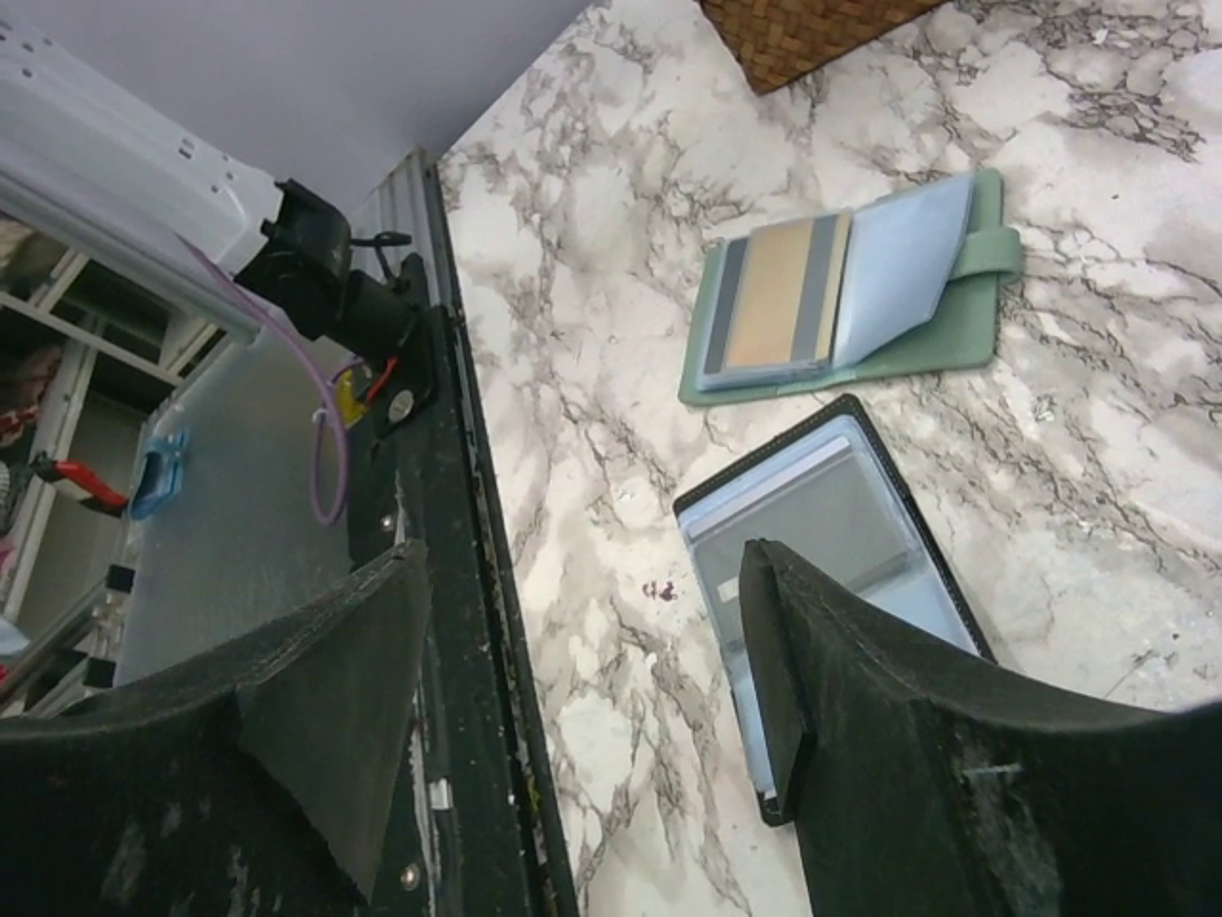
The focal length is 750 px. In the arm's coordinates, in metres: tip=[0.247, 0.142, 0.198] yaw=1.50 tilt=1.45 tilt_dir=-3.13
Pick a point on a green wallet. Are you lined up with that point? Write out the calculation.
Green wallet: at (957, 339)
Where the gripper would land, going straight down: (901, 728)
Offset right in the picture ≈ 0.059 m
Offset up in the picture ≈ 0.152 m
Picture right, in the arm's axes = (cos(yaw), sin(yaw)) = (cos(1.50), sin(1.50)) = (0.071, 0.997)
Picture up, in the arm's axes = (-sin(yaw), cos(yaw)) = (-0.997, 0.071)
Move = offset right × picture right + offset up × picture up = 0.059 × (0.071, 0.997) + 0.152 × (-0.997, 0.071) = (-0.147, 0.070) m
Target = tip + move = (0.247, 0.142) + (-0.147, 0.070) = (0.100, 0.212) m
Distance to move = √((-0.147)² + 0.070²) = 0.163 m
Lined up (within 0.02 m)? 0.163 ≥ 0.02, so no
